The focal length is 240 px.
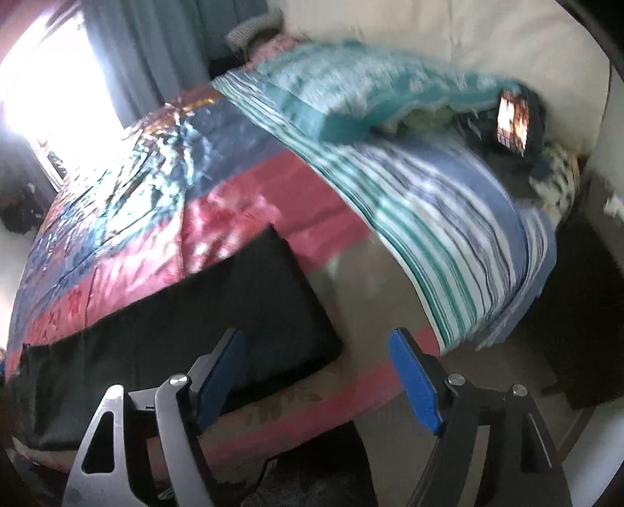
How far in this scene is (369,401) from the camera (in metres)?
0.188

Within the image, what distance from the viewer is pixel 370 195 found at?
0.290m

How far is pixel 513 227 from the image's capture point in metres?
0.219

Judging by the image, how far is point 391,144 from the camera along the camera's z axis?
0.352m

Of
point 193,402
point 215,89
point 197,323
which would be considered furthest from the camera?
point 215,89

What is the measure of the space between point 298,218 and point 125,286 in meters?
0.280

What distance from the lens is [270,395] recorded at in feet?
0.602

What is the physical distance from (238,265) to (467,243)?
241 mm

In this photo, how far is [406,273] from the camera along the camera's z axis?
21.9cm

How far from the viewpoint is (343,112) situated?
0.331 metres

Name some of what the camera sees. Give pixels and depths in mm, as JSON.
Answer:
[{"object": "bed", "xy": [351, 394], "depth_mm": 187}]

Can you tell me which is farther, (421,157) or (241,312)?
(421,157)

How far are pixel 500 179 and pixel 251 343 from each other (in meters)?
0.370

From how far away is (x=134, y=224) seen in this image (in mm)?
378

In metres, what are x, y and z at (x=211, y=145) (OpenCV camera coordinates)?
(-0.245, -0.292, 0.484)

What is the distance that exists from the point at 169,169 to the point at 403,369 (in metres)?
0.620

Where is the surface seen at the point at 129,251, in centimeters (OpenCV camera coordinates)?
(-32.1, -3.0, 33.1)

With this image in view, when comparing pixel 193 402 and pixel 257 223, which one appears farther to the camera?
pixel 257 223
